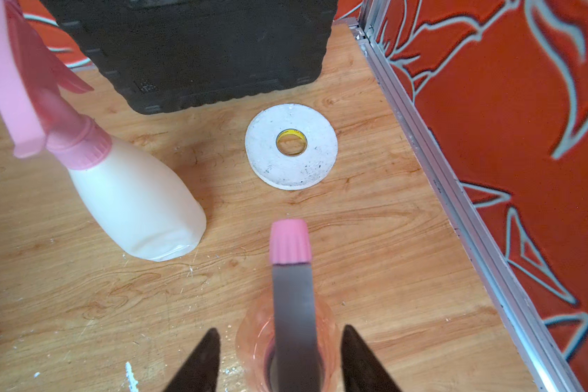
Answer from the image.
[request] 5.1 centimetres: is the white roll at 290,173 wider than that? Reply YES or NO.
[reply] YES.
